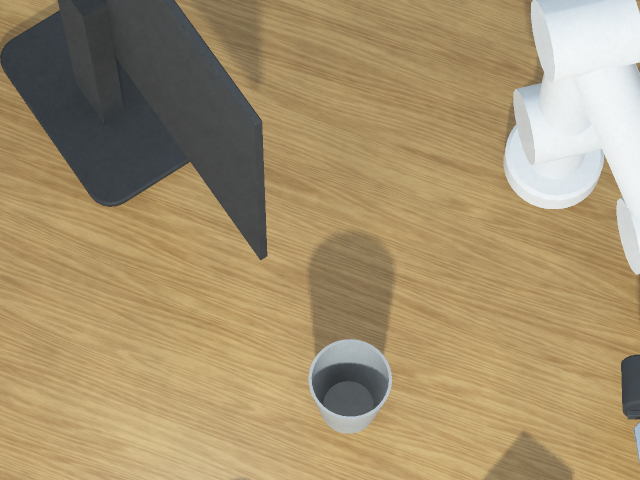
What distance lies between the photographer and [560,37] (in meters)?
2.169

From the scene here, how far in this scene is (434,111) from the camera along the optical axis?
2.543 m

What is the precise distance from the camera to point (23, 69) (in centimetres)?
254.4

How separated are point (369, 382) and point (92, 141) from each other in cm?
39.0

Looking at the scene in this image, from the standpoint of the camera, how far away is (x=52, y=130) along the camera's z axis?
8.274 ft

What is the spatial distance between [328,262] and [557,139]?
28.1cm

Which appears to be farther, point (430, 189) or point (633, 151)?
point (430, 189)

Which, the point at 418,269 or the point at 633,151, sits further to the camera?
the point at 418,269

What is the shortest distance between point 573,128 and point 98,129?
0.507 m

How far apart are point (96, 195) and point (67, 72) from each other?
0.466 ft

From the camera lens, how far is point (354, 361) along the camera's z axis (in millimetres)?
2396

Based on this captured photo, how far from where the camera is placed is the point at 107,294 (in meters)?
2.474

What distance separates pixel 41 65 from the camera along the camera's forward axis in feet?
8.353

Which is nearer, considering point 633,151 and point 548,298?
point 633,151

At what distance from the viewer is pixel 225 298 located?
2474 mm

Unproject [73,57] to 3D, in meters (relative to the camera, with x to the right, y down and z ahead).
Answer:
(-0.250, -0.185, 2.456)

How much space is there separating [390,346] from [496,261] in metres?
0.143

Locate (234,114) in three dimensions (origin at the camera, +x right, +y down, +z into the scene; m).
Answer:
(-0.072, -0.106, 2.045)

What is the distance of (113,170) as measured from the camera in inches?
98.74

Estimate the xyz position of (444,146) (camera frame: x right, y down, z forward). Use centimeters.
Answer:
(13.0, -9.8, 253.0)

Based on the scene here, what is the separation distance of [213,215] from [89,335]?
18.0cm
